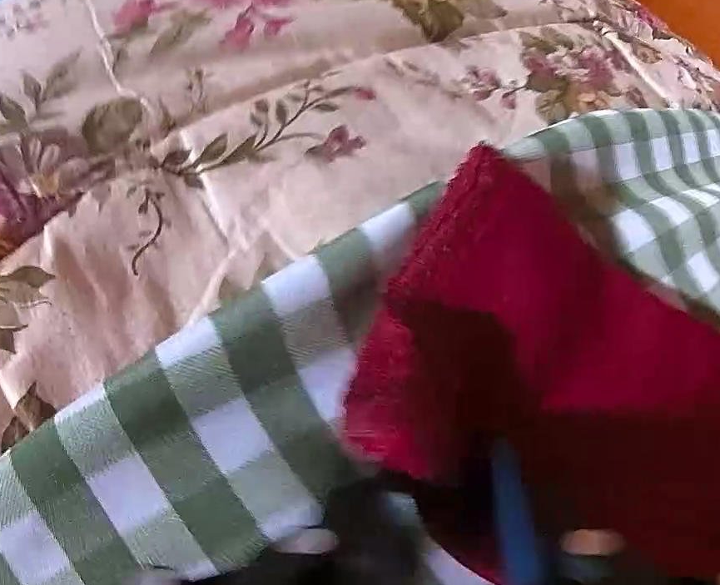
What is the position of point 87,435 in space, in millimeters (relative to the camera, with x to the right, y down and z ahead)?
(-62, 30, 100)

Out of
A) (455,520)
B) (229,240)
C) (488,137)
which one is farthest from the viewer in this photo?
(488,137)

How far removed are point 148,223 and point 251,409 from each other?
0.205 ft

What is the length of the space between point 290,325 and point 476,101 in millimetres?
127

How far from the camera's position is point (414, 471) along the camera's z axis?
0.332 ft

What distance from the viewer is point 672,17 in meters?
0.342

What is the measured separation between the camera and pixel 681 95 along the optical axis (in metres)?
0.253

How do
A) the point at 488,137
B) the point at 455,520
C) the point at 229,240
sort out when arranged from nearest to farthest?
the point at 455,520
the point at 229,240
the point at 488,137

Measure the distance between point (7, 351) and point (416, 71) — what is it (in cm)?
17.6

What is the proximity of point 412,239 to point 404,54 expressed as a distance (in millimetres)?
108

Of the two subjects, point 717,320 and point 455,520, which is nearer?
point 455,520

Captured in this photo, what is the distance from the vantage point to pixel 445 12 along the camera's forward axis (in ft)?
0.756

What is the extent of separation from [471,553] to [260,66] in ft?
0.574

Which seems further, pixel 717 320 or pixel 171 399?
pixel 717 320

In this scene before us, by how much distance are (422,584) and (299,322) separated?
67 mm

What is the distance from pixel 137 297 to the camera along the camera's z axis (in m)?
0.124

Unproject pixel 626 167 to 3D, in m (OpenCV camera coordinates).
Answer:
(0.105, -0.052, 0.182)

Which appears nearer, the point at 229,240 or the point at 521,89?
the point at 229,240

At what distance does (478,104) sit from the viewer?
0.192m

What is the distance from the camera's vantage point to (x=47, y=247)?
0.127 metres

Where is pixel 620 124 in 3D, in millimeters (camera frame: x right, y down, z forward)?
(106, -72, 185)

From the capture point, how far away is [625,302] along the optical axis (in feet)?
0.476

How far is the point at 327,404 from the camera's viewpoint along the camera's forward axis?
0.385ft
